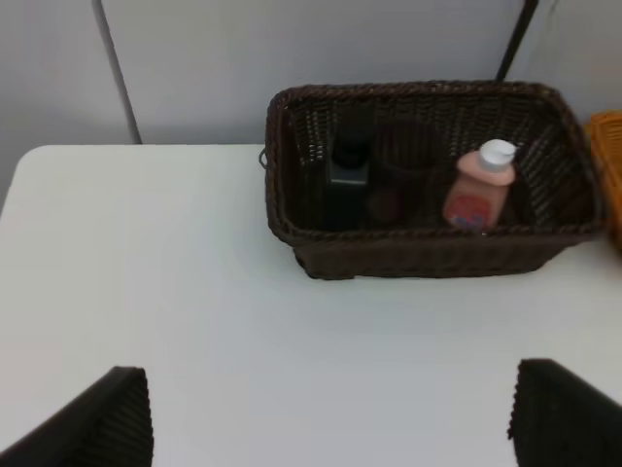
how long is the thing, the dark brown basket at (551,213)
Answer in a sentence.
I'd guess 28.7 centimeters.
Looking at the picture, what's the actual width of the dark brown basket at (551,213)? Answer in a sentence.
It measures about 19.4 centimeters.
camera to the dark brown basket at (551,213) distance pls
Tell me briefly.
Somewhere near 57.1 centimeters.
Report the point-to-point distance between the dark brown basket at (551,213) and the pink bottle at (476,198). Tell me briefly.
About 8.5 centimeters apart.
